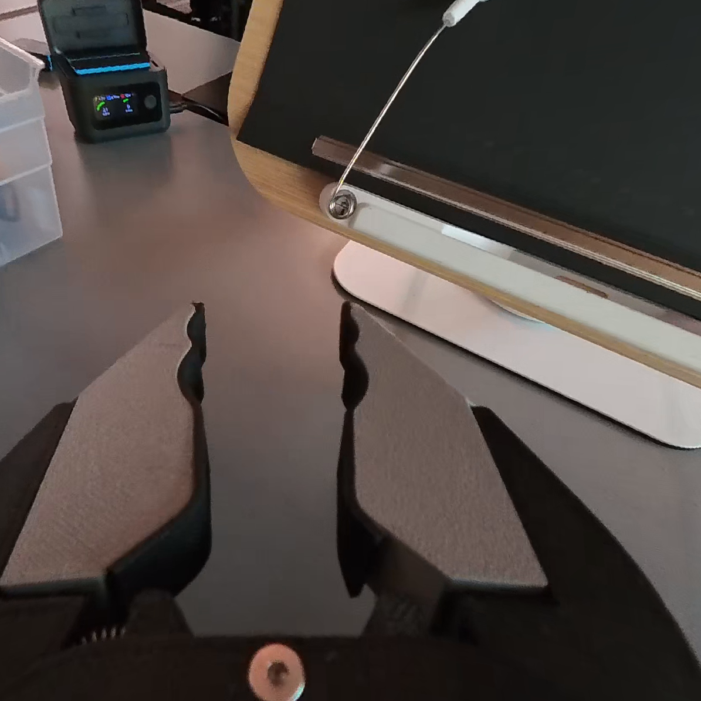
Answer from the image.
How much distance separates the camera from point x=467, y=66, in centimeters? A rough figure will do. That's 19 centimeters.
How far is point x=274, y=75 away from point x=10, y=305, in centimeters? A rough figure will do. Roughly 18 centimeters in a straight line.
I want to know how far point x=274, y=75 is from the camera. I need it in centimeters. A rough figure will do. I'd estimate 20 centimeters.
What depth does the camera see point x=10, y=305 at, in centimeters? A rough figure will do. Somewhere near 23 centimeters.
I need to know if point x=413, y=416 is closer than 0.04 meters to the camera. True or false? False
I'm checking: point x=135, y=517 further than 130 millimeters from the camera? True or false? False
